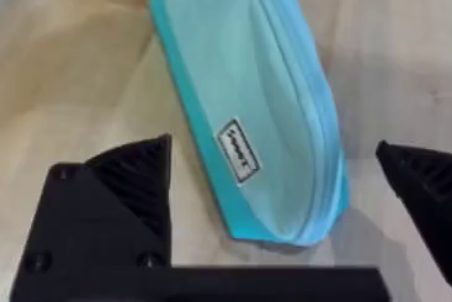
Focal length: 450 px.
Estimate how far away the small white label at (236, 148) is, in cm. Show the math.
Real size ≈ 3.2 cm
Edges: (225, 125), (251, 177)
Apparent size = √((251 - 225)² + (177 - 125)²) = 58 px
Distance = focal length · real size / apparent size = 450 · 3.2 / 58 = 24.8 cm
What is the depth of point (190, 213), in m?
0.274
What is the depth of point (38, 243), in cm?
11.4
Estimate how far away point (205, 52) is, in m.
0.267
